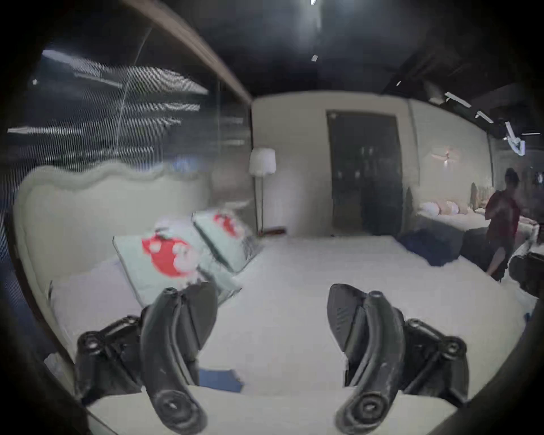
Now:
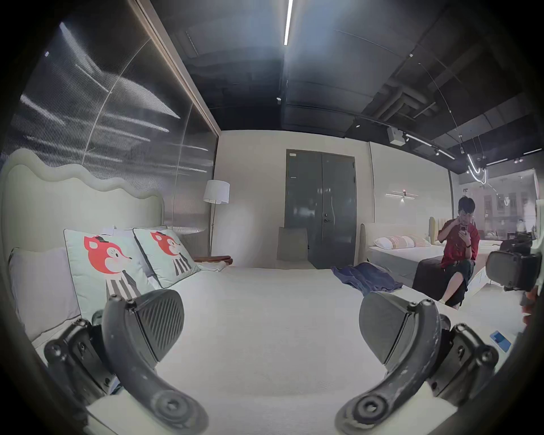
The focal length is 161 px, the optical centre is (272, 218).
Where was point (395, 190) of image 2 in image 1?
[438, 151]
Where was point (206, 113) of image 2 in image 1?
[235, 83]
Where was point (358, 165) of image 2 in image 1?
[400, 125]
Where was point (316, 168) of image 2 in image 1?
[358, 128]
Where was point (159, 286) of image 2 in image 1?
[230, 272]
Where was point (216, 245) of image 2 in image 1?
[267, 216]
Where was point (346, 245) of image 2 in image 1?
[394, 210]
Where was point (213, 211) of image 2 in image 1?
[259, 181]
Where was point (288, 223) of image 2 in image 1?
[335, 187]
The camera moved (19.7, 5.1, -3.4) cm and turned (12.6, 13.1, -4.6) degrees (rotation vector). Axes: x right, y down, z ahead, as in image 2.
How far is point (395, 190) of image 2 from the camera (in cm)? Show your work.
Match in image 1: (438, 151)
Lens distortion: too large to triangulate
Depth by eye ~ 289.8 cm
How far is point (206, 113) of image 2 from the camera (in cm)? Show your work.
Match in image 1: (235, 83)
Lens distortion: too large to triangulate
Depth by eye ~ 213.1 cm
